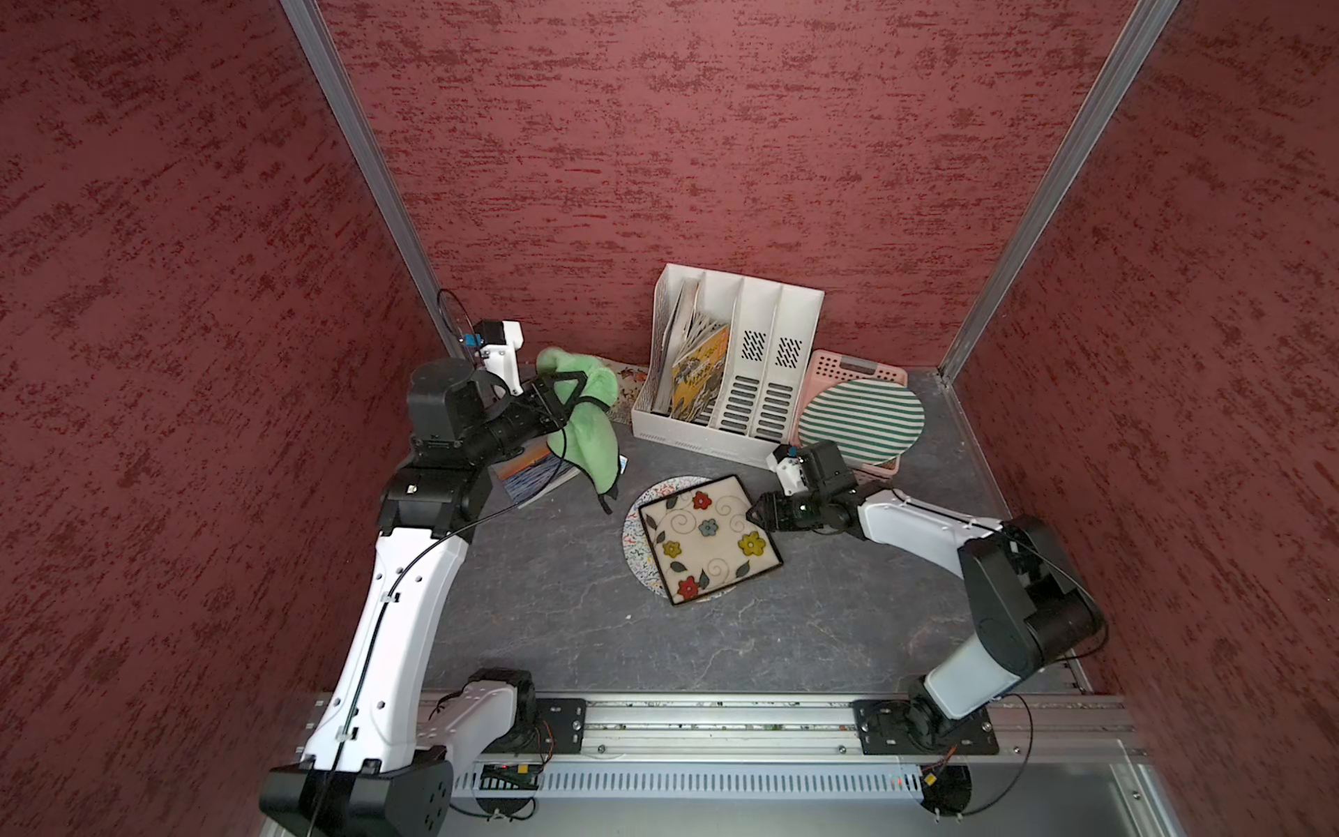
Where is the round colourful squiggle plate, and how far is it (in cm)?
(639, 552), 92.5 cm
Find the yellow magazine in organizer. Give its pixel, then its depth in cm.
(694, 377), 101.1 cm
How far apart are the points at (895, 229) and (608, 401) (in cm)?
69.2
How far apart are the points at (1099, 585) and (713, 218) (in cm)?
91.3
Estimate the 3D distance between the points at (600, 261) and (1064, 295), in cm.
86.9
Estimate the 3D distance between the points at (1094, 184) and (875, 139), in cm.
36.9
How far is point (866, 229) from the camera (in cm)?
98.7
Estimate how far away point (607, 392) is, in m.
0.672
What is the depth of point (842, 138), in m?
0.855
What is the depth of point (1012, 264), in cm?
101.9
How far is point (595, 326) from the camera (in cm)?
117.9
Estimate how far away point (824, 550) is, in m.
0.942
